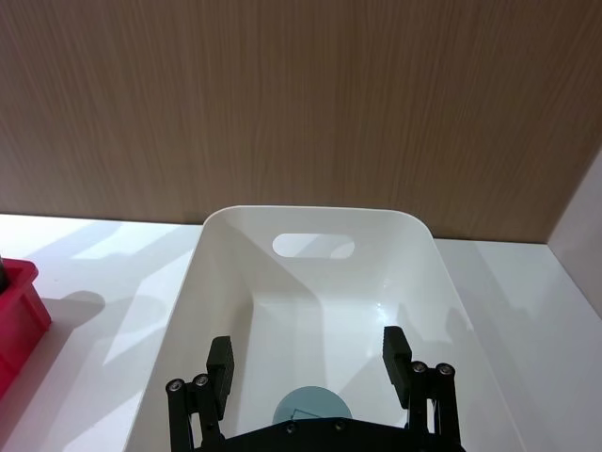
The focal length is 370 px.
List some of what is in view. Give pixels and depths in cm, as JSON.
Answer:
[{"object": "white box", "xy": [310, 221], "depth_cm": 34.2}]

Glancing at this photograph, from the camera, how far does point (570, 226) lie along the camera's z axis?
0.432 m

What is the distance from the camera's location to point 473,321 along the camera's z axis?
38.8 cm

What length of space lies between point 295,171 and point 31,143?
1.051ft

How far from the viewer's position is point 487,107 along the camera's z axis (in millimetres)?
380

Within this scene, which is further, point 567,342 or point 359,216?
point 567,342

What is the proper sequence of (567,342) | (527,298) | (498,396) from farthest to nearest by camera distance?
(527,298)
(567,342)
(498,396)

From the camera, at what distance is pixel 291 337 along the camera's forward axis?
36.6 centimetres

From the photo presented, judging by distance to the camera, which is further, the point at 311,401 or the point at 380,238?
the point at 380,238

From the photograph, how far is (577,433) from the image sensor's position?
29.9cm

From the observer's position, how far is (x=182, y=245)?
0.471m

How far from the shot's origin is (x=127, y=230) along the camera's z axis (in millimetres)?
494

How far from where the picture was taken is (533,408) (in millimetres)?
315

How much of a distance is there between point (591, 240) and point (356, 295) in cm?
26.1

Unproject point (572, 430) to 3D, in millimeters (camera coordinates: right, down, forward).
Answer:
(223, 167, 301)

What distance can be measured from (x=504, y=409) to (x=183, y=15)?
40.0 centimetres

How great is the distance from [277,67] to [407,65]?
0.423 ft

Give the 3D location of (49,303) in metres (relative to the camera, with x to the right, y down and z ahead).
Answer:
(-0.266, 0.082, 0.391)
